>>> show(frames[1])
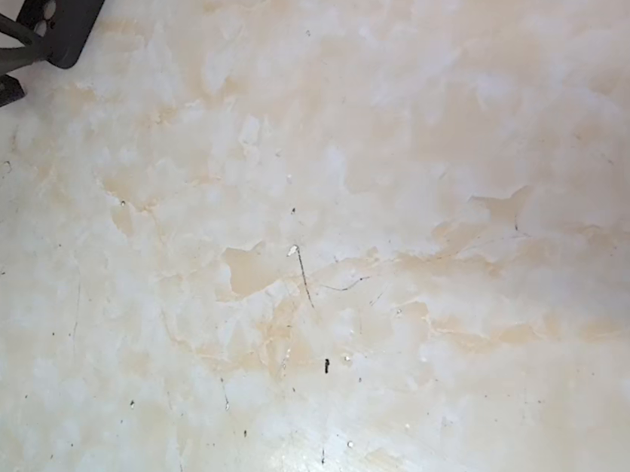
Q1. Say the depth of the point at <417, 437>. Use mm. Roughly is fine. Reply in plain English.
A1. From the lens, the point at <417, 437> is about 234 mm away.

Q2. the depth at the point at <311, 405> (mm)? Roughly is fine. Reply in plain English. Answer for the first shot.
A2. The scene depth at the point at <311, 405> is 266 mm.

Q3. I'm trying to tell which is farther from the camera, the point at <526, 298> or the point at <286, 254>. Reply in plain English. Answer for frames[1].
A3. Measured from the camera, the farther of the point at <526, 298> and the point at <286, 254> is the point at <286, 254>.

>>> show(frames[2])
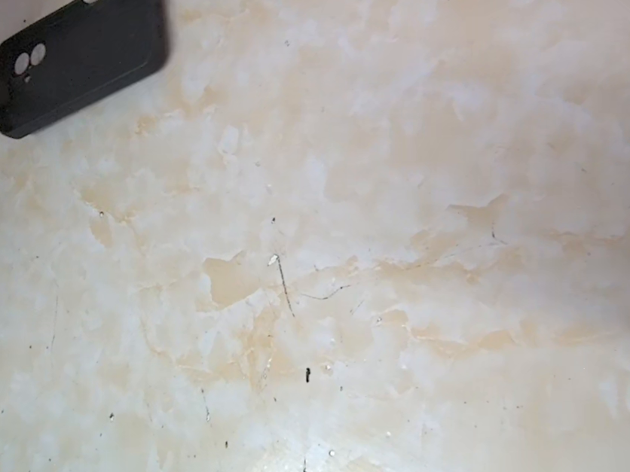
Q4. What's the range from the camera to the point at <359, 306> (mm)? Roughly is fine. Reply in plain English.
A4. Relative to the camera, the point at <359, 306> sits at a depth of 257 mm.

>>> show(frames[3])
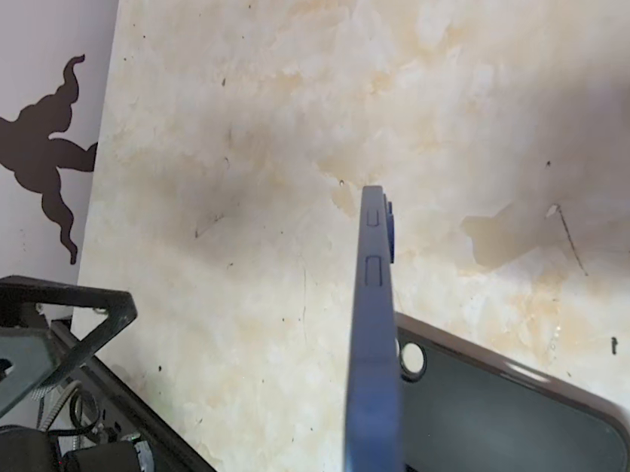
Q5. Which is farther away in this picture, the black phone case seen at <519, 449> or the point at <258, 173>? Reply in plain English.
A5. Between the black phone case seen at <519, 449> and the point at <258, 173>, the more distant from the lens is the point at <258, 173>.

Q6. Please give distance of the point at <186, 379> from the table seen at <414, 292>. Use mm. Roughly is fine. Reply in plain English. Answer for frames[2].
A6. The Euclidean distance from the point at <186, 379> to the table seen at <414, 292> measures 146 mm.

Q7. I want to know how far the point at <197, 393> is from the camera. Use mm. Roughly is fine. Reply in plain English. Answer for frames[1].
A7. The point at <197, 393> has a depth from the camera of 306 mm.

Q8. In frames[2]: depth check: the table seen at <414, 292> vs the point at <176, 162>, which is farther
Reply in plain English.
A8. Comparing the point at <176, 162> and the table seen at <414, 292>, the more distant object is the point at <176, 162>.

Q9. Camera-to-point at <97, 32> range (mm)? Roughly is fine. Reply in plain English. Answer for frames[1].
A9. The point at <97, 32> is at a depth of 406 mm.

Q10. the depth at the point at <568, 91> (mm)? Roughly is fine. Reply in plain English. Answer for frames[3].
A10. Looking through the camera, the point at <568, 91> is about 228 mm away.

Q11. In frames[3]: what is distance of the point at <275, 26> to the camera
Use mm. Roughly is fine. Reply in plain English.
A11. The scene depth at the point at <275, 26> is 406 mm.

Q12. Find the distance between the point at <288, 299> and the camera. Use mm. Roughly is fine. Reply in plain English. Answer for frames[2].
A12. The range from the camera to the point at <288, 299> is 278 mm.

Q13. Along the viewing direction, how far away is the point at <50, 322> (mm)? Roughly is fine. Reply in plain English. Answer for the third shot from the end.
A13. The point at <50, 322> lies at roughly 385 mm from the camera.

